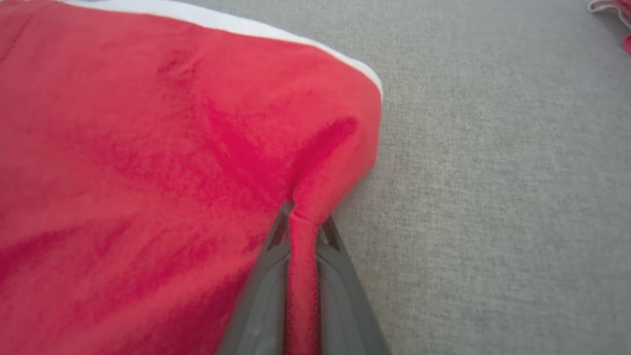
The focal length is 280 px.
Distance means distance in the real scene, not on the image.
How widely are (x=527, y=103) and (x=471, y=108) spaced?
0.029 meters

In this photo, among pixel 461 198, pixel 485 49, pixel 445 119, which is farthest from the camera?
pixel 485 49

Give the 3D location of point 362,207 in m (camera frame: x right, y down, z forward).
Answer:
(0.018, 0.012, 0.110)

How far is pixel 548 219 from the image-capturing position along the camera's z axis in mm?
103

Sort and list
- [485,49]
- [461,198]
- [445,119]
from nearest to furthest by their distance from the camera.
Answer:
[461,198], [445,119], [485,49]

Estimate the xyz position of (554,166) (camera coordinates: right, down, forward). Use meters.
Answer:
(0.101, -0.005, 0.117)

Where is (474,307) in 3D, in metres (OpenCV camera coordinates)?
(0.052, 0.042, 0.087)

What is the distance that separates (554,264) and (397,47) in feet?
0.454

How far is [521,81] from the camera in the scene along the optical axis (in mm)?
150

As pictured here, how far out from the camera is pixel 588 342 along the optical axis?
79 millimetres

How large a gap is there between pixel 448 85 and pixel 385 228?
0.092m

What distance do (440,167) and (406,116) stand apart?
3.2 cm

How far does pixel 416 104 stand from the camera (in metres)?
0.142

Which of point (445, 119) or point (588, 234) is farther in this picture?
point (445, 119)

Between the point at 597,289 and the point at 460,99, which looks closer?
the point at 597,289

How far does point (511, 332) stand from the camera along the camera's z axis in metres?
0.082

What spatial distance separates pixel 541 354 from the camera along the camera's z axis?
7.8 cm

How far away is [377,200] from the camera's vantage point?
0.365ft

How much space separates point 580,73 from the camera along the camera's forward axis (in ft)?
0.504

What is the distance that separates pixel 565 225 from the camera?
0.332 feet

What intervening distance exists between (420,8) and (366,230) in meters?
0.183

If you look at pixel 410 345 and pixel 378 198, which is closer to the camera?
pixel 410 345

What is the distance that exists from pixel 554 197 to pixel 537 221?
0.049 ft
